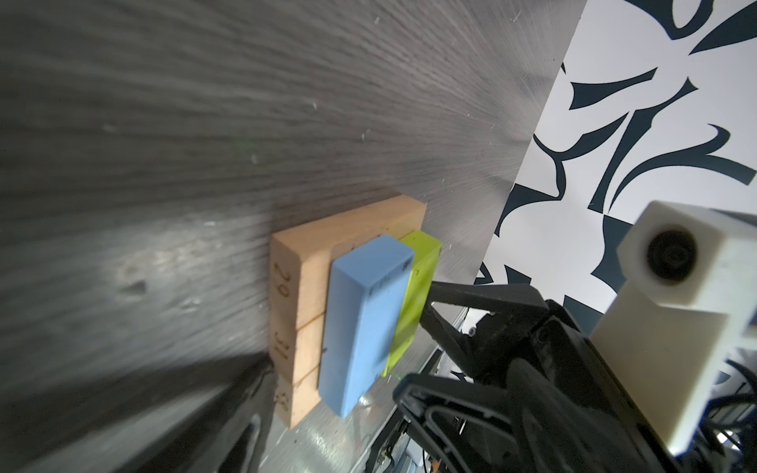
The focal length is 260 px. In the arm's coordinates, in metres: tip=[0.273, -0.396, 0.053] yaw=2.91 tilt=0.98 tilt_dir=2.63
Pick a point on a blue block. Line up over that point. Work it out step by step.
Blue block: pixel (369, 278)
Spot straight below the gripper: (365, 362)
Offset right in the picture ≈ 0.008 m
Offset up in the picture ≈ 0.037 m
Picture right, in the arm's axes = (cos(yaw), sin(yaw)) = (cos(2.91), sin(2.91)) = (-0.973, 0.230)
Picture up, in the arm's axes = (-sin(yaw), cos(yaw)) = (-0.230, -0.973)
Move = offset right * picture right + offset up * picture up = 0.008 * (-0.973, 0.230) + 0.037 * (-0.230, -0.973) = (-0.016, -0.034) m
Target = tip + move = (0.273, -0.396) + (-0.016, -0.034) = (0.257, -0.430) m
Distance to move = sqrt((-0.016)^2 + (-0.034)^2) = 0.038 m
Lined up to begin with (within 0.02 m)? 0.038 >= 0.02, so no
